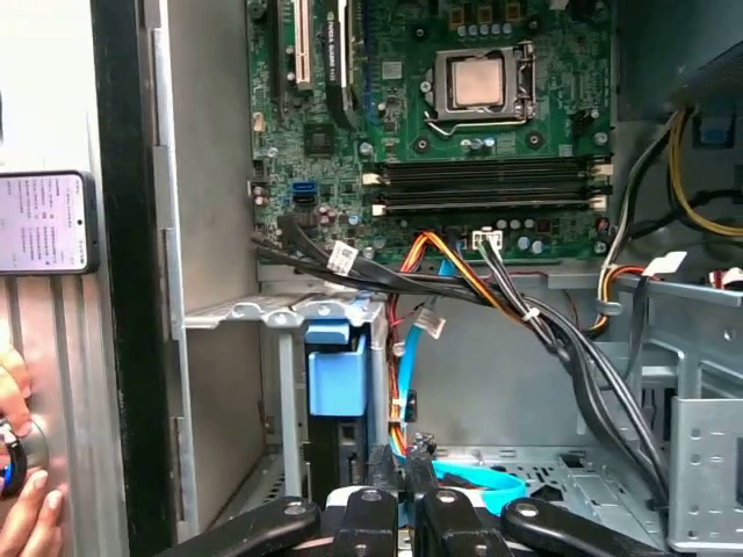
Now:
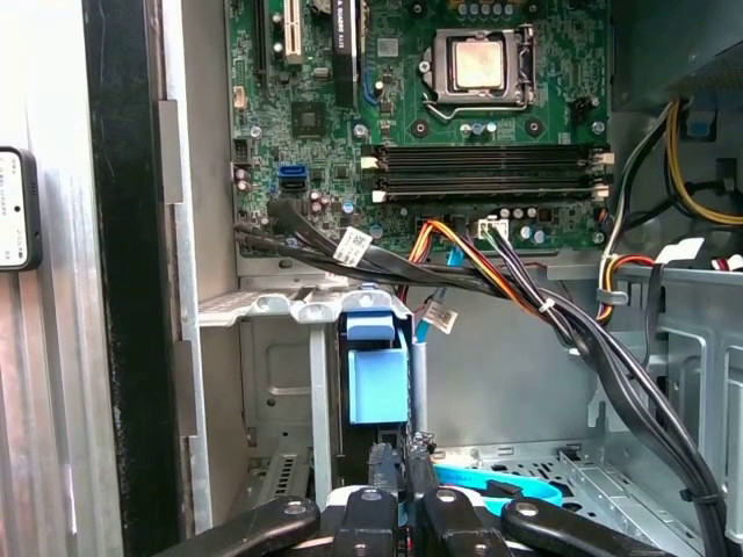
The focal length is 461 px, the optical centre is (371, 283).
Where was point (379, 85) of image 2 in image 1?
[381, 106]
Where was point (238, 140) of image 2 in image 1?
[256, 161]
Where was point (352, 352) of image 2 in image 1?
[314, 353]
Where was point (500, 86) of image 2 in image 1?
[499, 102]
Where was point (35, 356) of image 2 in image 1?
[93, 346]
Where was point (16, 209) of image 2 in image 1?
[79, 222]
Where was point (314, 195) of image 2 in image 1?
[322, 209]
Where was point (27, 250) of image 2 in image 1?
[87, 256]
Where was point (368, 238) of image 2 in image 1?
[354, 251]
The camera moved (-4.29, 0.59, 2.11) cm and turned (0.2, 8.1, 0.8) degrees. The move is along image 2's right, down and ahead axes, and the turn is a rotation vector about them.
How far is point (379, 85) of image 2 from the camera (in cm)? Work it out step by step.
Match in image 1: (381, 106)
Lens distortion: small
Without the rotation = (381, 106) rotated by (-0.2, -8.1, -0.8) degrees = (313, 107)
Parallax in x = 313 - 379 = -66 px
Pixels from centre = 313 - 371 = -58 px
Depth = (focal length * move right - pixels from centre * move ahead) / parallax = (461 * (-4.29) - (-58) * 2.11) / (-66) = (-1977.69 - (-122.38)) / (-66) = -1855.31 / (-66) = 28.1 cm
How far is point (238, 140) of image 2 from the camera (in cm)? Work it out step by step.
Match in image 1: (256, 161)
Lens distortion: small
Without the rotation = (256, 161) rotated by (-0.2, -8.1, -0.8) degrees = (182, 159)
Parallax in x = 182 - 238 = -56 px
Pixels from centre = 182 - 371 = -189 px
Depth = (focal length * move right - pixels from centre * move ahead) / parallax = (461 * (-4.29) - (-189) * 2.11) / (-56) = (-1977.69 - (-398.79)) / (-56) = -1578.9 / (-56) = 28.2 cm
